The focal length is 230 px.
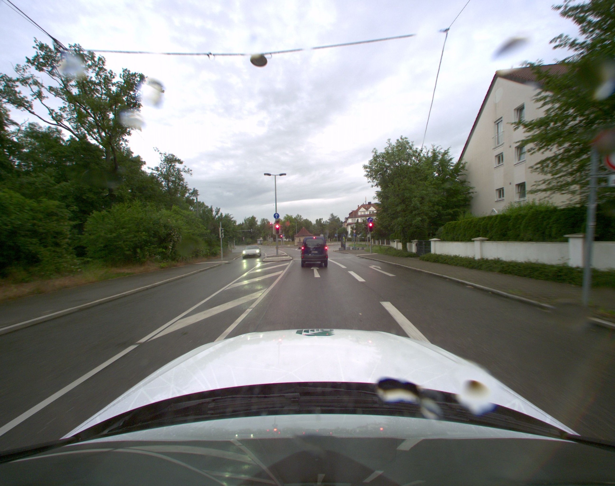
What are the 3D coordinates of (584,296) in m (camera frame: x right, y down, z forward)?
(5.68, 1.12, 4.79)

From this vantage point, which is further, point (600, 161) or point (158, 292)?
point (158, 292)

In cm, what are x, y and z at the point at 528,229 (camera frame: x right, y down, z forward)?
(862, -47, 914)

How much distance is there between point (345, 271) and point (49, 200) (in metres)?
15.7

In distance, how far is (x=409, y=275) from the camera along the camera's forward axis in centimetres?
1005

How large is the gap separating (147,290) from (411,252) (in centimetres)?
1671

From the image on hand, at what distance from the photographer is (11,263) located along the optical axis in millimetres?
9936

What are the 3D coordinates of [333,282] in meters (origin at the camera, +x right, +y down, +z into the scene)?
(0.83, 1.50, 8.60)

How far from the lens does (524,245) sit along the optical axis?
358 inches

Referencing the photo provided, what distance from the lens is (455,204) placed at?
880 inches

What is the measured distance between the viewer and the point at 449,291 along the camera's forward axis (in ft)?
22.2

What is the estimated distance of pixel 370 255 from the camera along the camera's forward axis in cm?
2052

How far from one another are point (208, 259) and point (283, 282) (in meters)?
21.7

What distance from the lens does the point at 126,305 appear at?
6.64 metres

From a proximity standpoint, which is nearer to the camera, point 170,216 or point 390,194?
point 170,216

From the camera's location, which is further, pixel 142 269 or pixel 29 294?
pixel 142 269

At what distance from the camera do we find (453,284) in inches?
307

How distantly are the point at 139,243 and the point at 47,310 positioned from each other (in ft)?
36.8

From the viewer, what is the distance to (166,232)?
16.8 metres

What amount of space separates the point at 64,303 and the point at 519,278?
14673 millimetres

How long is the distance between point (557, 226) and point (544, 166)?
2.42 m

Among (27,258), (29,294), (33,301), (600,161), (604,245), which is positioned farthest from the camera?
(27,258)

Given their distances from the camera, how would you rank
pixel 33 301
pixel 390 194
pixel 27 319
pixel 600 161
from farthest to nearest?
pixel 390 194 → pixel 33 301 → pixel 27 319 → pixel 600 161
